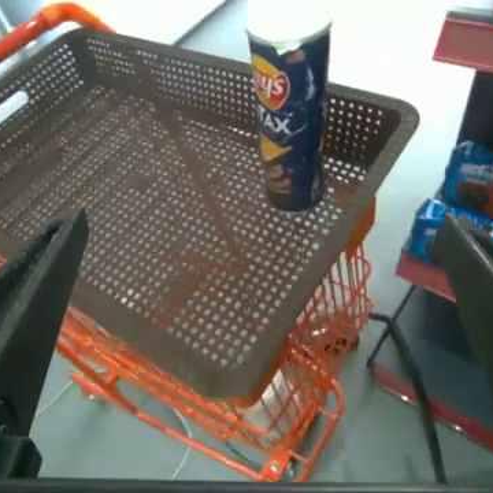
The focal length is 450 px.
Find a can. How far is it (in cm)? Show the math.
Location: (291, 117)
Edge pixels: (258, 108), (325, 108)
Apparent span = 325 − 258 = 67 px
Physical span ≈ 5.9 cm
Depth = focal length × physical span / apparent span = 450 × 5.9 / 67 = 39.6 cm
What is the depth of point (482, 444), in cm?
100.2
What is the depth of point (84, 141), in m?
0.621
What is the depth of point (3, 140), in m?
0.619
